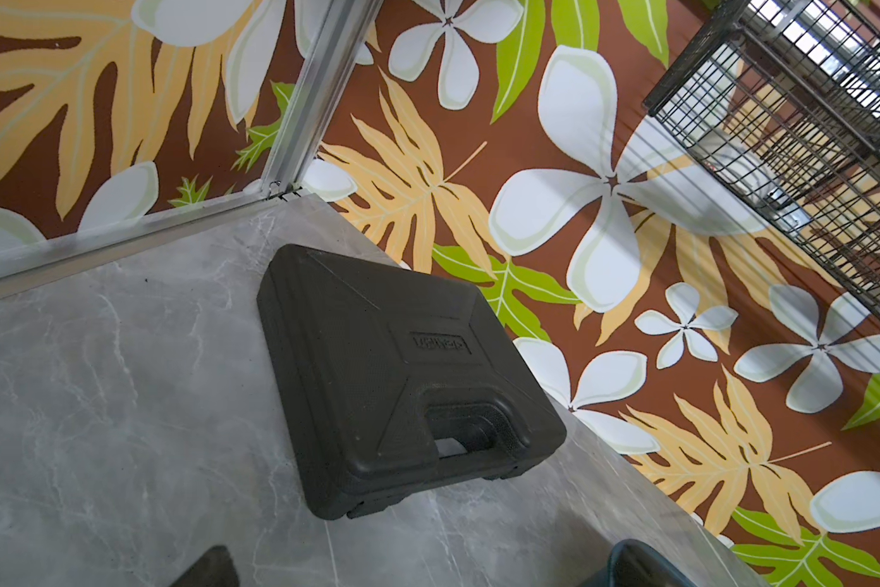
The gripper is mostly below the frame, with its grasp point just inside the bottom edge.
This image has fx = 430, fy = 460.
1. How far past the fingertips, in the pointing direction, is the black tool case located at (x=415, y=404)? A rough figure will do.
about 170 millimeters
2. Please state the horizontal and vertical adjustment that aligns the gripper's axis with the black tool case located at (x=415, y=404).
5 millimeters to the left, 82 millimeters down
